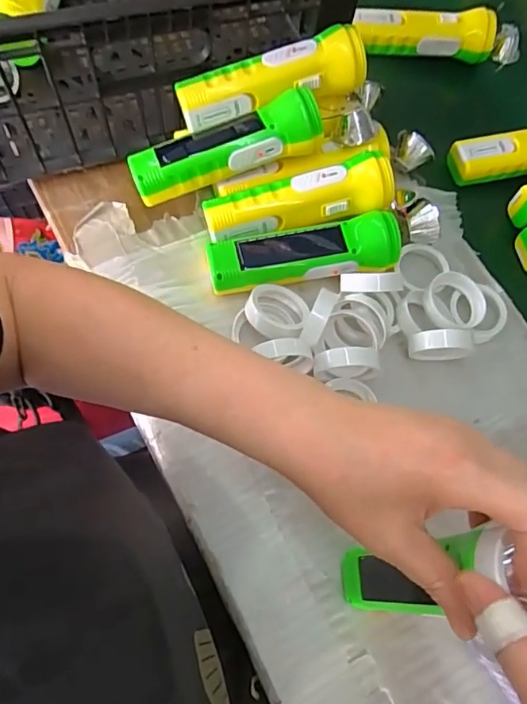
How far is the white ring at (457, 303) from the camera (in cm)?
43.6
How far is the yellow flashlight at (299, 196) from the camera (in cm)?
44.1
